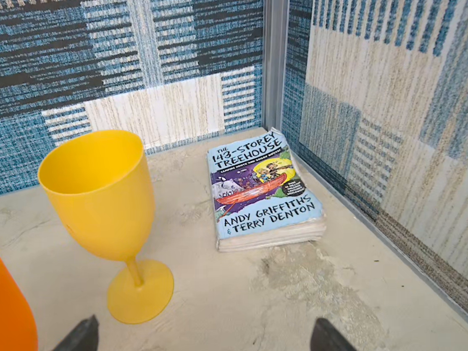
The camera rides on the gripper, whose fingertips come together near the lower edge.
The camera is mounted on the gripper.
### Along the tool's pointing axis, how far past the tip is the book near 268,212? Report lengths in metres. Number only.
0.235

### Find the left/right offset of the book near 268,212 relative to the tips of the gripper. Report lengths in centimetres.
right: 7.8

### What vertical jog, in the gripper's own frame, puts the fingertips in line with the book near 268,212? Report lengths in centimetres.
down: 10.5

